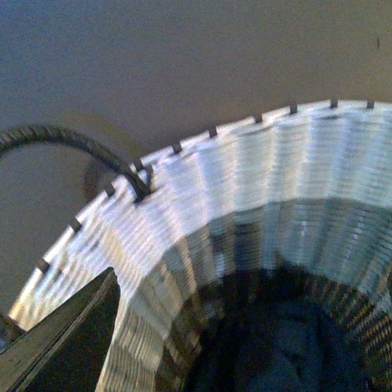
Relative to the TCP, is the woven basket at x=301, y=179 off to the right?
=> yes
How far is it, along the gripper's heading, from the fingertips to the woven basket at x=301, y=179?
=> 9.3 inches
